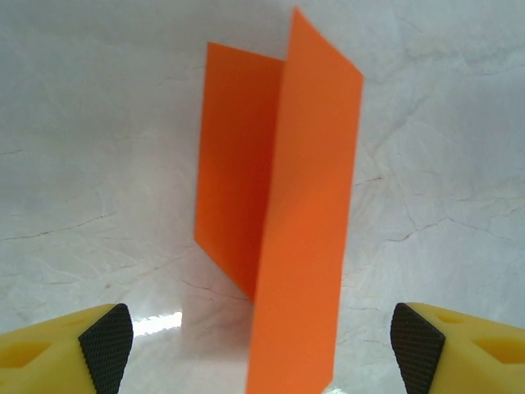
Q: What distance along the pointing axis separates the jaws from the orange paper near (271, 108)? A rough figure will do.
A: 11 cm
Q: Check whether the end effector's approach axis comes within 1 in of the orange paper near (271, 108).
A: No
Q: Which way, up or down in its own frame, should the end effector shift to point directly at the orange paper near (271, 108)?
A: Up
